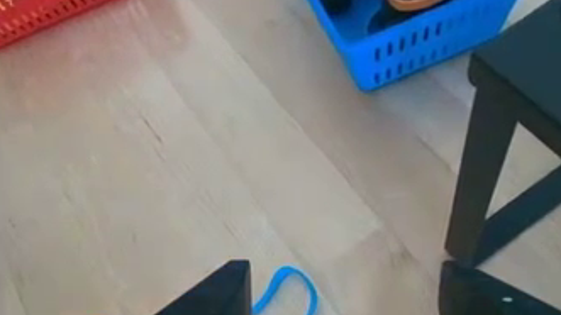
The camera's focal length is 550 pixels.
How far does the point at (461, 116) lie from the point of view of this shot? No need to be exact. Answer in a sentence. The point at (461, 116) sits about 31 centimeters away.
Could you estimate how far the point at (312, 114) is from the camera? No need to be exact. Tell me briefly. About 33 centimeters.
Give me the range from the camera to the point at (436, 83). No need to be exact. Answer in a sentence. The depth is 32 centimeters.
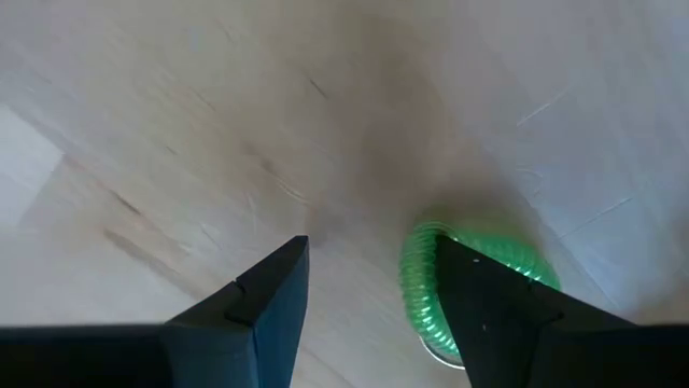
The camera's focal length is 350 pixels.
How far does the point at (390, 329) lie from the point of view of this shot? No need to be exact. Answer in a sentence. The point at (390, 329) sits about 12 centimeters away.
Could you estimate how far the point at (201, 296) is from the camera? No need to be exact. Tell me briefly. About 12 centimeters.
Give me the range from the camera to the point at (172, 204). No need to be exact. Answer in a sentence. The depth is 11 centimeters.
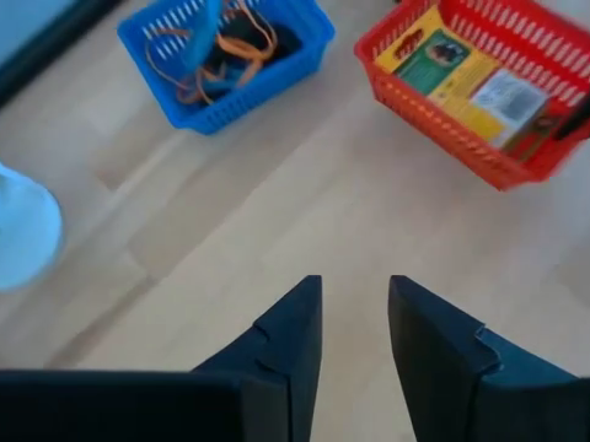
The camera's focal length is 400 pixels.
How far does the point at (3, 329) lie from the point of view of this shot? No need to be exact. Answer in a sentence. The point at (3, 329) sits about 36 centimeters away.
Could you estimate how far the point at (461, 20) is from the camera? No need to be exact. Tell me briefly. About 31 centimeters.
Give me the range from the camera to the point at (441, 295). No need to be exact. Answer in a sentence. The depth is 33 centimeters.
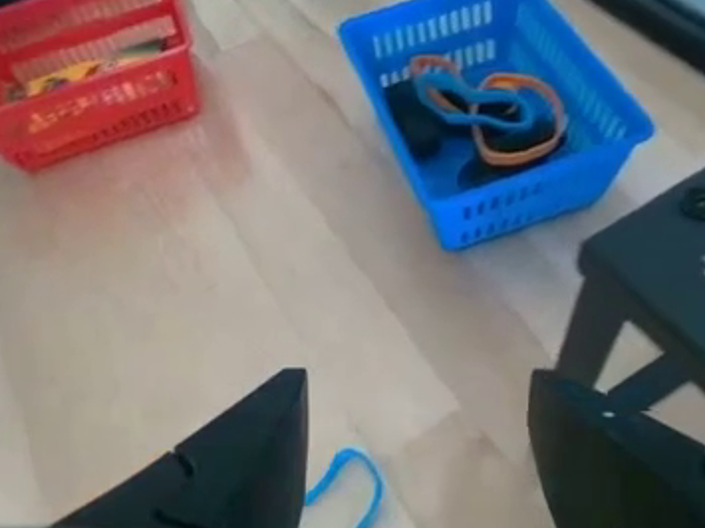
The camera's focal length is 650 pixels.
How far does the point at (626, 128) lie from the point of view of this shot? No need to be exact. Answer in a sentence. The point at (626, 128) sits about 31 centimeters away.
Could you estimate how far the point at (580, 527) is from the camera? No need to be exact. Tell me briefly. About 9 centimeters.
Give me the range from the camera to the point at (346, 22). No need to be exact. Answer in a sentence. The depth is 37 centimeters.
